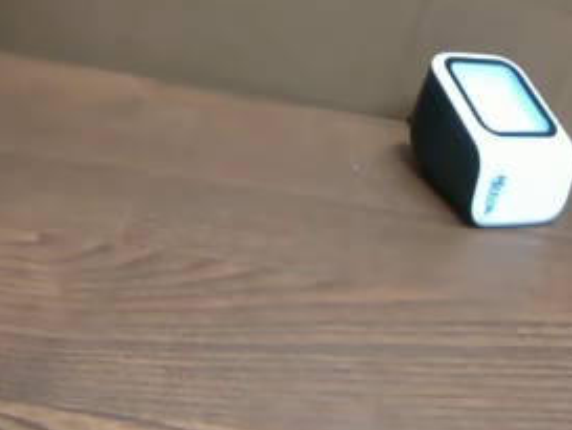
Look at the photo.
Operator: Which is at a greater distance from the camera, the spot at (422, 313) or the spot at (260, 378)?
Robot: spot at (422, 313)
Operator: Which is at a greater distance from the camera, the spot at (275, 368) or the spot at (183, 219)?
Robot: spot at (183, 219)
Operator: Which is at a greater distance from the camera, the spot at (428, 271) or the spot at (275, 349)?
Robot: spot at (428, 271)
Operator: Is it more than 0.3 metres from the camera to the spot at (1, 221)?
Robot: yes
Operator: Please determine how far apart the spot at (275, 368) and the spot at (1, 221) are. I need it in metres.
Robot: 0.183
